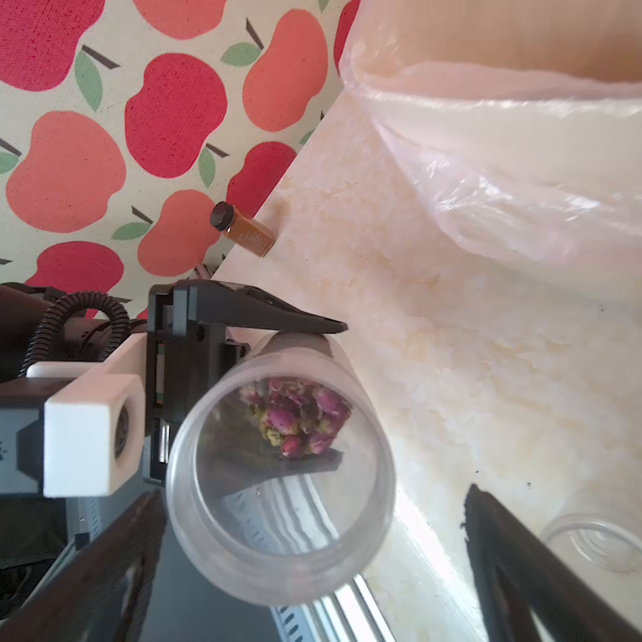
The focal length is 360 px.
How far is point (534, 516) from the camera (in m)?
0.31
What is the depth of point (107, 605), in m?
0.08
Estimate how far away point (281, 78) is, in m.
0.64
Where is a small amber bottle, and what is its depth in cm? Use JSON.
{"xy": [239, 228], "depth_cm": 58.2}
